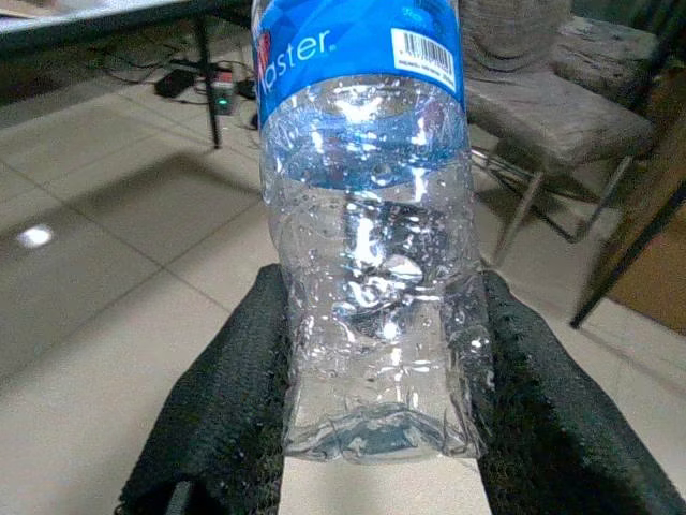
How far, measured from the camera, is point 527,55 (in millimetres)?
1212

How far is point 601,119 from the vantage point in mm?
1037

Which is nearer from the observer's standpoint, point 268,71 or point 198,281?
point 268,71

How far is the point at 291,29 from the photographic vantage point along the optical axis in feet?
0.28

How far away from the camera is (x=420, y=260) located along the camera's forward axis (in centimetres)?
8.2

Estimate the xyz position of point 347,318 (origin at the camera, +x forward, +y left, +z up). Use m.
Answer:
(0.080, -0.001, -0.012)

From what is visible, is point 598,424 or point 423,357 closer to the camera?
point 598,424

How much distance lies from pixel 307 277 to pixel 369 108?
0.03 metres

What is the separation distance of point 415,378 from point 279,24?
74 mm

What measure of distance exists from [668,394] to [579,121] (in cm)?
65.1

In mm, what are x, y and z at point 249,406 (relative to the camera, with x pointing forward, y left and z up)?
(61, 13, -22)

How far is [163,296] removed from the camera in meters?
1.02

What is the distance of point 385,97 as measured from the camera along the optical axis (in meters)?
0.08

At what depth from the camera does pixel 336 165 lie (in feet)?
0.27

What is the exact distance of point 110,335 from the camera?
37.14 inches

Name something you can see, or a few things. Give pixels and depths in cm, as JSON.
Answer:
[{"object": "bottle", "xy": [370, 237], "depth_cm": 8.2}]

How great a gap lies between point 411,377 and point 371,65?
5.8 cm

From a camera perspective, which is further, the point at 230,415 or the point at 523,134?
the point at 523,134
